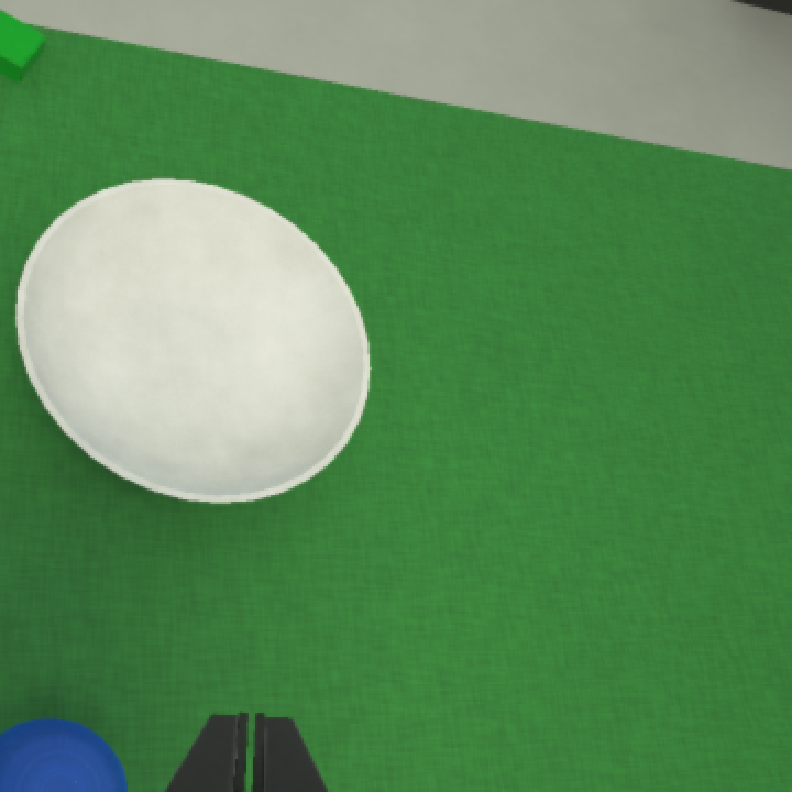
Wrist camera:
[request] Side of the bowl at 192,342 with respect to the end effector: left or right?
[reply] left
[request] Distance the end effector must still advance to draw level with the bowl? (in mm) Digits only.
[reply] 373
[request] Across and up/down, how far is the spot at 408,773 from where the TCP is pointing? (in mm) Digits only. Use signs: + is right and down.
[reply] 59, 157
[request] How much farther forward along the gripper's pointing direction is the spot at 577,471 than the fingertips? (in mm) Digits only.
[reply] 411
[request] Tell me the sideways distance I'd have to cover to line up with the spot at 577,471. (in mm) Digits only. Positive means right.
[reply] 155
